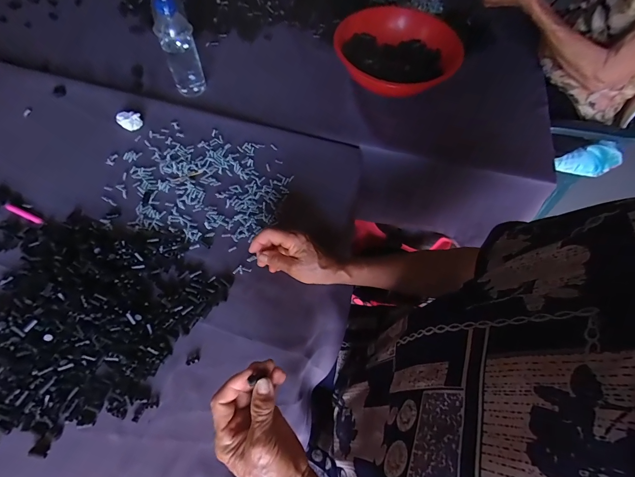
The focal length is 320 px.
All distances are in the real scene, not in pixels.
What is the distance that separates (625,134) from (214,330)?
0.87m

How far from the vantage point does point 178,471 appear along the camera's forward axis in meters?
0.38

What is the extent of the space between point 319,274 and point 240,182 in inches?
9.11

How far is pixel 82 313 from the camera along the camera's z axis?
0.41 metres

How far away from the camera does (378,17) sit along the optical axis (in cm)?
64.3

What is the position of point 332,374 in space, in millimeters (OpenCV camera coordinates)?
(25, 229, 535)

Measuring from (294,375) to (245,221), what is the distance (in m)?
0.25

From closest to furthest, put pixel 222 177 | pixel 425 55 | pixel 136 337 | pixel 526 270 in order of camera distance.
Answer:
1. pixel 526 270
2. pixel 136 337
3. pixel 222 177
4. pixel 425 55

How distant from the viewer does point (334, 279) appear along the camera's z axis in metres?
0.45

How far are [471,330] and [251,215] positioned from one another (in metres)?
0.37

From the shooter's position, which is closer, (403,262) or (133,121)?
(403,262)

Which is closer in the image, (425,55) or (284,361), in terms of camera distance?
(284,361)

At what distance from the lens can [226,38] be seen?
75.2 centimetres

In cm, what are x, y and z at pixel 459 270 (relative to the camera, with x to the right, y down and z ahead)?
(18.8, 4.3, 42.1)

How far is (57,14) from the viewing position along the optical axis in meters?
0.75

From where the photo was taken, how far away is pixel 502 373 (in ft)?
0.73

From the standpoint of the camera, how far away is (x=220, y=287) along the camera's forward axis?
466mm

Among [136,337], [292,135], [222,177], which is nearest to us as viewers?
[136,337]

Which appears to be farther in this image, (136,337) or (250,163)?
(250,163)

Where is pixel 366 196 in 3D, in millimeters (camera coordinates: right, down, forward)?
(110, -93, 717)

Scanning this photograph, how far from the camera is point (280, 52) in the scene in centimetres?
78.6

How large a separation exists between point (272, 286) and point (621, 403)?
1.264 feet

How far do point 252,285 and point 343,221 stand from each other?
0.19m
